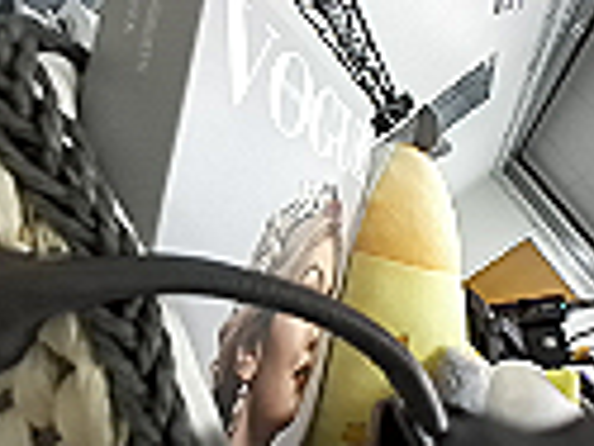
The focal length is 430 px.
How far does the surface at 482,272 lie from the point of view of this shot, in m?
Around 3.48 m

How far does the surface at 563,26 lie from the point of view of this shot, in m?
Around 1.56 m

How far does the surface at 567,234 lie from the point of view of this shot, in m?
Around 3.34 m

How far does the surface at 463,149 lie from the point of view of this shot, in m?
Around 2.43 m

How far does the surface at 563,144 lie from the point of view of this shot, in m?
Around 2.84 m

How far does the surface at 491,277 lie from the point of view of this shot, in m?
Around 3.46 m

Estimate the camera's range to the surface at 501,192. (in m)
Around 3.53 m

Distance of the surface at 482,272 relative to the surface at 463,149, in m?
Around 1.48 m

